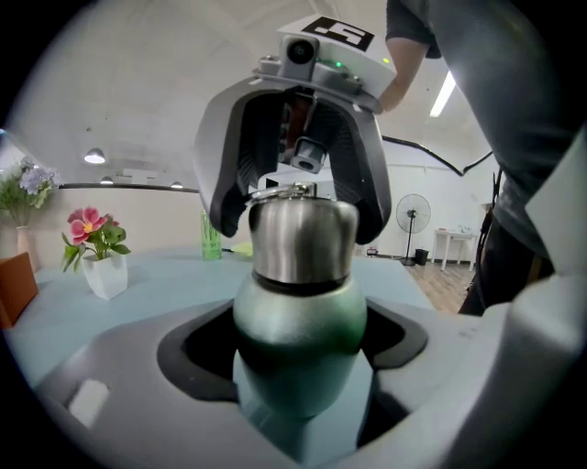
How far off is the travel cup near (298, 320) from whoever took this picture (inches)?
2.5in
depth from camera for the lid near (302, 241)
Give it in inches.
2.4in
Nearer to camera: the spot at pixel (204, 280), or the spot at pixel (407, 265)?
The spot at pixel (204, 280)
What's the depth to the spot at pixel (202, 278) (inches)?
10.1in
